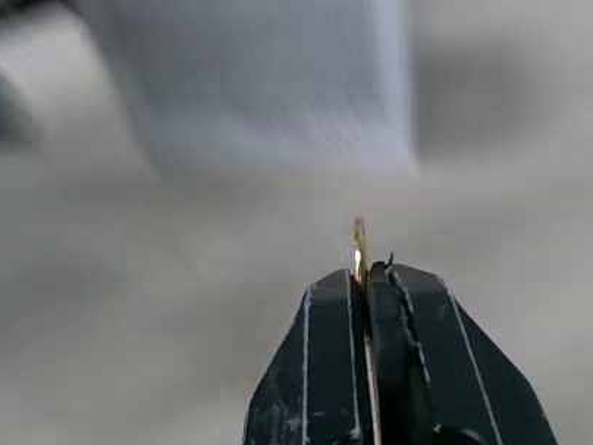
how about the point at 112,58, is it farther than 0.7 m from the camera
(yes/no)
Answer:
no
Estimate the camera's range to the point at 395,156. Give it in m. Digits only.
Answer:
0.292
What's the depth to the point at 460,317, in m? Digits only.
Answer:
0.075
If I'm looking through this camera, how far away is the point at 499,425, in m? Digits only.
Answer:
0.061
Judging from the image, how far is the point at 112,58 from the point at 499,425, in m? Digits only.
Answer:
0.309
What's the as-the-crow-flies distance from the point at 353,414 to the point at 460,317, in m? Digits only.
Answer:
0.021
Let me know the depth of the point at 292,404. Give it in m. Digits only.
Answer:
0.065
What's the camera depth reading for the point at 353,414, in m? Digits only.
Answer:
0.063
